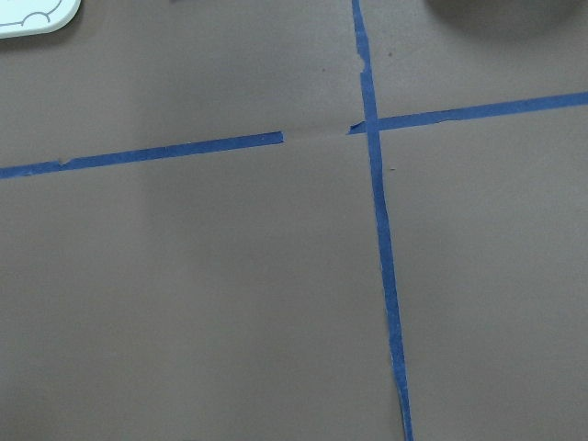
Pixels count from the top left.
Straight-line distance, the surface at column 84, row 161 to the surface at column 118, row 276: 4 inches.
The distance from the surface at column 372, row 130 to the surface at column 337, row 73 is 2 inches.
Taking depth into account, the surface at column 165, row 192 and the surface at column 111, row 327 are 5 inches apart.
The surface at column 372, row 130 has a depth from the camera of 13 inches.
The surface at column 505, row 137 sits 13 inches from the camera.
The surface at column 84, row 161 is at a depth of 14 inches.
